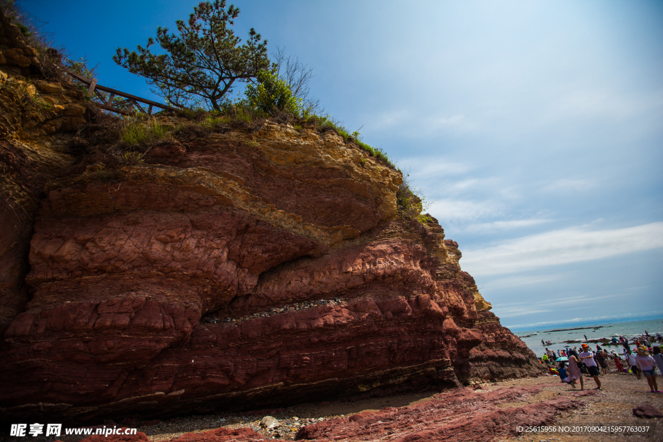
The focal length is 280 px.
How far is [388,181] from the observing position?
41.5 ft

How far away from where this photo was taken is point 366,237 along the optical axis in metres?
12.0

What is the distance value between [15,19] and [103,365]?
980cm

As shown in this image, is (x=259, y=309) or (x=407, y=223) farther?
(x=407, y=223)

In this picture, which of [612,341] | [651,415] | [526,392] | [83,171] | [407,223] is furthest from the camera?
[612,341]

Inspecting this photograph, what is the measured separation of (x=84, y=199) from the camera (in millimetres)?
7832

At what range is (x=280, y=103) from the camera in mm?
11453

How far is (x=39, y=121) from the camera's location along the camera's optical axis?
7.93 meters

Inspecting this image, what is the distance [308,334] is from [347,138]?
25.9 ft

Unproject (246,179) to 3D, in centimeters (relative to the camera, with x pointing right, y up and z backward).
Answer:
(-280, 136, -937)

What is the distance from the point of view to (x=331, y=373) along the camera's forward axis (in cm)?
899

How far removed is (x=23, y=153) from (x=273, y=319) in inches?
314

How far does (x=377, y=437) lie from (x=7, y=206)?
34.3ft

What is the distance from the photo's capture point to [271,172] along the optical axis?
994cm

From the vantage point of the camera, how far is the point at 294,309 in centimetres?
937

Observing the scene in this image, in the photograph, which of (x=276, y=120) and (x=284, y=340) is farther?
(x=276, y=120)

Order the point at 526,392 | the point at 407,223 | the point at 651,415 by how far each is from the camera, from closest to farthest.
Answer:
1. the point at 651,415
2. the point at 526,392
3. the point at 407,223

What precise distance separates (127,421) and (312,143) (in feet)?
31.0

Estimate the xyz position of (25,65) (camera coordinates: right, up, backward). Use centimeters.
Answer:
(-852, 434, -793)

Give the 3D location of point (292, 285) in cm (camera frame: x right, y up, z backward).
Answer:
(-134, -222, -988)

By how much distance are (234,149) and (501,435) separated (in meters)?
10.2

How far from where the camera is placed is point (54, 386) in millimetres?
6199

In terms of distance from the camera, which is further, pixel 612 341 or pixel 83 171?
pixel 612 341
